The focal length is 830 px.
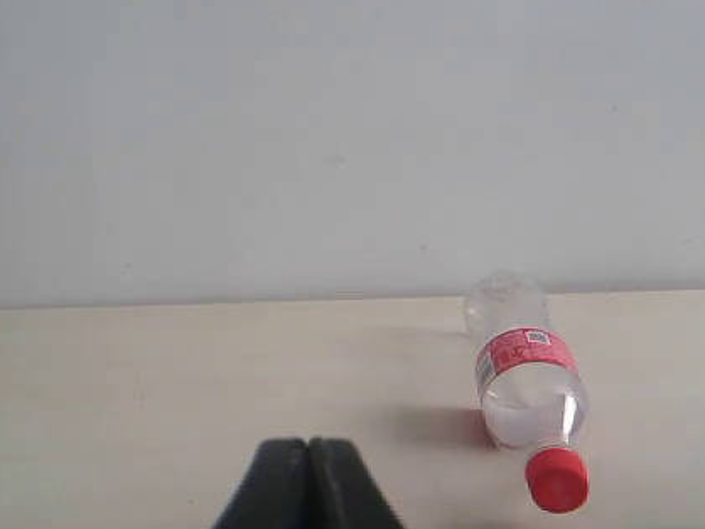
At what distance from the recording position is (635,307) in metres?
0.732

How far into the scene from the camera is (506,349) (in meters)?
0.511

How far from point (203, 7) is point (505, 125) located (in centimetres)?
25.6

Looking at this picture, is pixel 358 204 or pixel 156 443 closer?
pixel 156 443

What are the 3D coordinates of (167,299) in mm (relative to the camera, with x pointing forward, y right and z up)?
(706, -159, -30)

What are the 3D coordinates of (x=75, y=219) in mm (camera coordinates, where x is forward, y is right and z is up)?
(659, -224, 36)

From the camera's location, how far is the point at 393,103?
659 mm

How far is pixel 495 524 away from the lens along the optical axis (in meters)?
0.449

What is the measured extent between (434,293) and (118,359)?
29.0 cm

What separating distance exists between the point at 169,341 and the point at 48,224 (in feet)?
0.460

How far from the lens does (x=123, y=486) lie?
18.28 inches

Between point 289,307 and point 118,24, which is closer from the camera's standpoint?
point 118,24

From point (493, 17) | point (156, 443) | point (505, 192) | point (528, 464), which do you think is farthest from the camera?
point (505, 192)

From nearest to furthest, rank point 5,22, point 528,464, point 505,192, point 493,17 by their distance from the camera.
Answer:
point 528,464, point 5,22, point 493,17, point 505,192

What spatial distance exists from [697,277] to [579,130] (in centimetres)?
20.0

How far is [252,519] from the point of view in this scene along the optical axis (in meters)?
0.090

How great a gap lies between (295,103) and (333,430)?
26.2cm

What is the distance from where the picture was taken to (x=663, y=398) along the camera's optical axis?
1.924 ft

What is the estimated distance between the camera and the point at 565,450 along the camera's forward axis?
43.8 centimetres

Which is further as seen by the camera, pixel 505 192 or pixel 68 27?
pixel 505 192

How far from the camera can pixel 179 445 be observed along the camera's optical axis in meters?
0.503

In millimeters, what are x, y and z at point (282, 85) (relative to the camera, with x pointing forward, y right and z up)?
(637, -54, 138)

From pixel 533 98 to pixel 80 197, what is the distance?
37.0 centimetres
